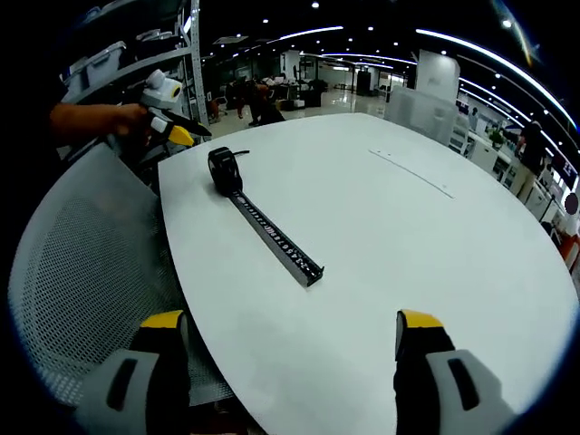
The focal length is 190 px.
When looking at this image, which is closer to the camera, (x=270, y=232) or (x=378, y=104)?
(x=270, y=232)

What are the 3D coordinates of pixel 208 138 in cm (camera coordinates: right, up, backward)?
(-51.2, 52.3, -100.2)

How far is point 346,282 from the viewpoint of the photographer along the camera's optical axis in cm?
22.8

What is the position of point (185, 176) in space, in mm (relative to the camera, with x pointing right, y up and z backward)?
(-284, 126, -437)

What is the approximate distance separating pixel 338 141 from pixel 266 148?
23.8 centimetres

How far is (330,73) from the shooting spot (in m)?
4.509

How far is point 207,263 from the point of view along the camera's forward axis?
24.8 centimetres

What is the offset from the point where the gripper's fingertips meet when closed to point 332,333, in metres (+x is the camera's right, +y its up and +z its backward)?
(0.038, -0.058, -0.056)

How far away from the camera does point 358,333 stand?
0.179m

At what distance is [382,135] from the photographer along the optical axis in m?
0.680

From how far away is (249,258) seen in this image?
0.256 metres

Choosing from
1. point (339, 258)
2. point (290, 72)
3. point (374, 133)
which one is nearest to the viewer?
point (339, 258)

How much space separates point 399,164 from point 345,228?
0.343m

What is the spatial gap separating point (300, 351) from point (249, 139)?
2.083 ft

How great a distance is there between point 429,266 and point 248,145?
572mm

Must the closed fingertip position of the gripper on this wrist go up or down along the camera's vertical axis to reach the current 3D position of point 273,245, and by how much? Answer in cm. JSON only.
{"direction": "up", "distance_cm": 3.3}

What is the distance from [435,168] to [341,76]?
6.090 meters

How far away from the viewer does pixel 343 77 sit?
4556 millimetres

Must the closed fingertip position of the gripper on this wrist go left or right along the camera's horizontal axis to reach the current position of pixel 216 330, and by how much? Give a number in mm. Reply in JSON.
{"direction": "left", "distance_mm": 91}

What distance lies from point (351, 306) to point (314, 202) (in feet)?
0.647

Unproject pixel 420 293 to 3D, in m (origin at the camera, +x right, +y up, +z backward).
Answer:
(0.173, -0.094, -0.207)

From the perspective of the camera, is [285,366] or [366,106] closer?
[285,366]

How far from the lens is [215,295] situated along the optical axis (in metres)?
0.213

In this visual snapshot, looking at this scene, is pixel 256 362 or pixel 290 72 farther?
pixel 290 72

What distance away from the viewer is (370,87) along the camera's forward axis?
14.897 ft

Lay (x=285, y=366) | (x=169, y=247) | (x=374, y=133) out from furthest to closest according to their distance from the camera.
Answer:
(x=374, y=133), (x=169, y=247), (x=285, y=366)

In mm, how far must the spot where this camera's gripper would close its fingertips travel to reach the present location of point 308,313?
86
